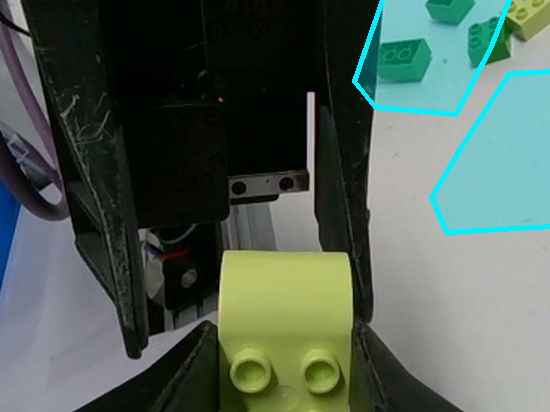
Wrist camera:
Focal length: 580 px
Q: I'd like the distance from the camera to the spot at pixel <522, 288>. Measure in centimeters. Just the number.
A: 37.6
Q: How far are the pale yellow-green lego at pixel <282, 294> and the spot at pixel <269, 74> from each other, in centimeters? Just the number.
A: 10.6
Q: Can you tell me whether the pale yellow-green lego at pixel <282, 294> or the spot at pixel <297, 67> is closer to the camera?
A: pale yellow-green lego at pixel <282, 294>
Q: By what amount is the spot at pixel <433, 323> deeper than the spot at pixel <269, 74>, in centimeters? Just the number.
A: 18.3
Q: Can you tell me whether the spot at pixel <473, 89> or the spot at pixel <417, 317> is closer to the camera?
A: spot at pixel <417, 317>
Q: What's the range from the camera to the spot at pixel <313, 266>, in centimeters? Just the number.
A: 14.2
